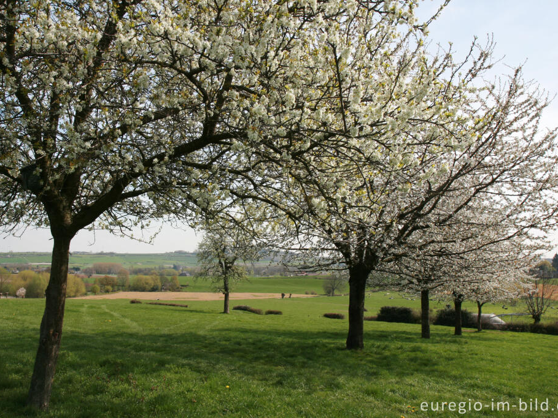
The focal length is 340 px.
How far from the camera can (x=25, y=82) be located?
605 centimetres

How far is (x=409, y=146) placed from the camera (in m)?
7.47

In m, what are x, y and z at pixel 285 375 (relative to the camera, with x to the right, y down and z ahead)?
(0.19, 5.46, 11.24)

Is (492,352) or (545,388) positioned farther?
(492,352)

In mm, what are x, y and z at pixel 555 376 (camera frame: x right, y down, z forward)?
(10421, 6305, 13264)

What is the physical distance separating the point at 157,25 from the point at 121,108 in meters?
1.66

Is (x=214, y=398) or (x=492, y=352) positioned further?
(x=492, y=352)

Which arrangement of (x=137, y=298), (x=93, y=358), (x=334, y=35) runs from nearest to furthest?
(x=334, y=35) → (x=93, y=358) → (x=137, y=298)

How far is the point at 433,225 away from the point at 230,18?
1009 cm

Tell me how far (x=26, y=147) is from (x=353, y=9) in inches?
269

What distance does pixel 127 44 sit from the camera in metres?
5.79

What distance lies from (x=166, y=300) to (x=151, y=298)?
15.4ft

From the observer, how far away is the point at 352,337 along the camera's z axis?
52.0ft

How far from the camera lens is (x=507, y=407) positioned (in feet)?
30.7

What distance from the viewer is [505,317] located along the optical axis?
4841 cm

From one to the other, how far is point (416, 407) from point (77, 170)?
9918 millimetres

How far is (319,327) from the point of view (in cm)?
2727

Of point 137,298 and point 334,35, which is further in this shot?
point 137,298

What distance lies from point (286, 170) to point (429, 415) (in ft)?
23.1

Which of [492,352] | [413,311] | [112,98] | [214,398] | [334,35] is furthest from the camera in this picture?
[413,311]

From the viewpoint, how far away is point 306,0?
5.63 metres

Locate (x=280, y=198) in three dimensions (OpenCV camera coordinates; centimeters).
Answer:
(4, -25, 799)

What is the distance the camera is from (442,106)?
686cm
